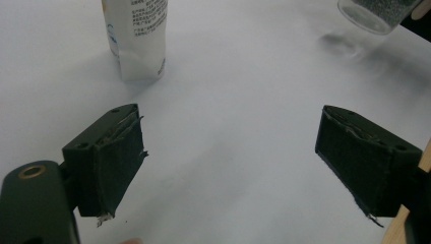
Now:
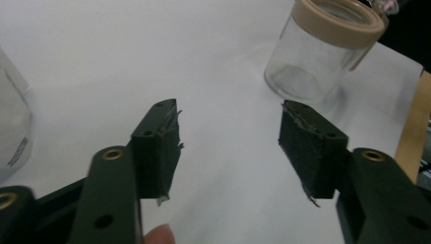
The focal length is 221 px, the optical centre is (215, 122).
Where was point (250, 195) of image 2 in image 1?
hidden
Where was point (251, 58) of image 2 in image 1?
[313, 34]
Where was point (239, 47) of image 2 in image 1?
[302, 24]
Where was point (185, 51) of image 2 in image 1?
[259, 21]
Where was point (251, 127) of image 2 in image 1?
[317, 83]
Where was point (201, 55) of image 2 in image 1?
[273, 26]
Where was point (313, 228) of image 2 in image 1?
hidden
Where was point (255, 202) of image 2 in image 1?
hidden
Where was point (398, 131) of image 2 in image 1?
out of view
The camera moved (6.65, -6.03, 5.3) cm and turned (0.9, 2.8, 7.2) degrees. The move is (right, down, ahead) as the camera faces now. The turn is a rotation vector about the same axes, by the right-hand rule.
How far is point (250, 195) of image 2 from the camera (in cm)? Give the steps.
In image 1: hidden, so can't triangulate
Estimated depth ≈ 16.9 cm
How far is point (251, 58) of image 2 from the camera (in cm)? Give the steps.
In image 1: (313, 34)
Lens distortion: small
Without the rotation = (313, 34) rotated by (-0.9, -2.8, -7.2) degrees = (289, 29)
Disparity in x = 289 − 251 = 38 px
Pixels from centre = 289 − 215 = 74 px
Depth = (focal length × move right − pixels from centre × move ahead) / disparity = (221 × 6.65 − 74 × 5.3) / 38 = (1469.65 − 392.2) / 38 = 1077.45 / 38 = 28.4 cm
